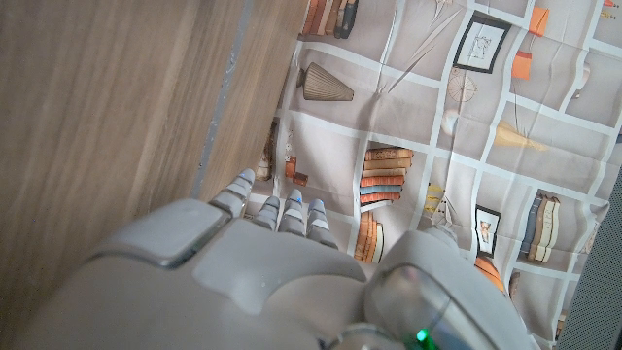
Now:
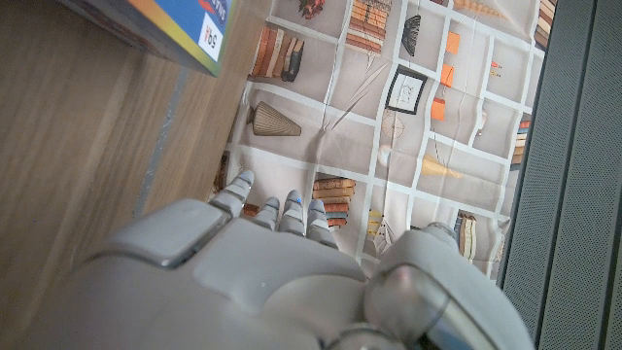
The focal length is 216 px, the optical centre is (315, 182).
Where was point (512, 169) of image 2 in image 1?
[620, 141]
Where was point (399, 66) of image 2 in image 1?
[476, 13]
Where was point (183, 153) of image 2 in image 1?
[241, 109]
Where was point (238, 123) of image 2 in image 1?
[288, 87]
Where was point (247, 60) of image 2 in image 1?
[299, 16]
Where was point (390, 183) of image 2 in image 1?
[455, 154]
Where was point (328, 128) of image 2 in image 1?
[383, 92]
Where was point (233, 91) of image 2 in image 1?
[285, 50]
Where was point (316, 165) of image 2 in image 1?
[369, 133]
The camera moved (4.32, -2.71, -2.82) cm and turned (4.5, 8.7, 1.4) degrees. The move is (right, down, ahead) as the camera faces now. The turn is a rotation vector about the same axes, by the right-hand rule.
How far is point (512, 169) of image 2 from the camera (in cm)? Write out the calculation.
In image 1: (620, 141)
Lens distortion: small
Without the rotation = (620, 141) rotated by (-4.5, -8.7, -1.4) degrees = (535, 158)
Shift in x = 535 - 512 = 23 px
Pixels from centre = 535 - 315 = 220 px
Depth = (focal length * move right - pixels from centre * move ahead) / shift = (216 * 4.32 - 220 * (-2.82)) / 23 = (933.12 - (-620.4)) / 23 = 1553.52 / 23 = 67.5 cm
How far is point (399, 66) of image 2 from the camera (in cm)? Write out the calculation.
In image 1: (476, 13)
Lens distortion: small, but non-square pixels can throw off triangulation
Depth ≈ 59.9 cm
